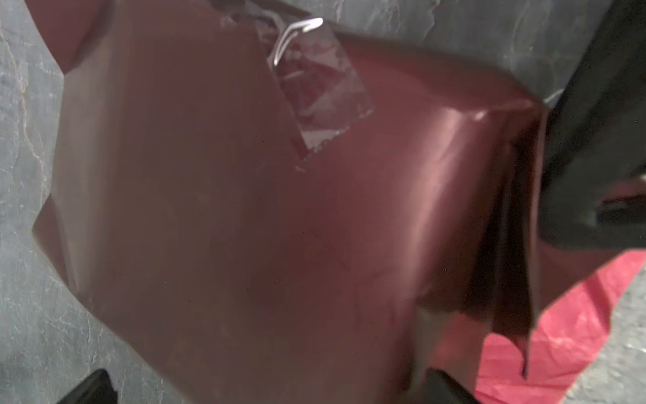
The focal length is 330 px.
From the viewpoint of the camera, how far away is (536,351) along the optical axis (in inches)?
6.11

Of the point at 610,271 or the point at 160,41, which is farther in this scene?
the point at 610,271

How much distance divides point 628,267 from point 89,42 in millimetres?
221

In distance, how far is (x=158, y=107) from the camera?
11.0 cm

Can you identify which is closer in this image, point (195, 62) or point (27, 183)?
point (195, 62)

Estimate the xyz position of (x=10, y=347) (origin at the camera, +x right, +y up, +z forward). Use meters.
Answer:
(-0.358, -0.156, 0.328)

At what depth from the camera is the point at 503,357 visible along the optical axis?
158 millimetres

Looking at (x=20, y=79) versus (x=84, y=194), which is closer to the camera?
(x=84, y=194)

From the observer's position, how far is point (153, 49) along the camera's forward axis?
0.350 ft

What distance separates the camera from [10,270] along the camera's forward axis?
31.0 cm

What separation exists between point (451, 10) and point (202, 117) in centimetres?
11.7

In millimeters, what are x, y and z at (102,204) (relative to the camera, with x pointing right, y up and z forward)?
(-94, -1, 128)

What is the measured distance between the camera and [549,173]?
89 mm

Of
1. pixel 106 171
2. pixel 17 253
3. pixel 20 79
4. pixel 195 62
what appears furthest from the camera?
pixel 17 253

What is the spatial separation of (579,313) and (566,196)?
0.287 ft

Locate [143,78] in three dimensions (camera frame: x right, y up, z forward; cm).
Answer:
(-6.5, 4.2, 11.0)

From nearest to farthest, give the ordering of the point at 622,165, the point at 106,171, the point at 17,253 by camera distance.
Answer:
the point at 622,165, the point at 106,171, the point at 17,253

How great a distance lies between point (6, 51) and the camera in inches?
10.54

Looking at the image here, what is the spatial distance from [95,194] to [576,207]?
0.162 metres

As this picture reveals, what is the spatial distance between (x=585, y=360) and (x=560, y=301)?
0.077 ft

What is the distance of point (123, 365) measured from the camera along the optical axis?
10.08 inches

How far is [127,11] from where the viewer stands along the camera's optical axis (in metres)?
0.108

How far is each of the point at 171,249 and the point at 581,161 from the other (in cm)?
11.9
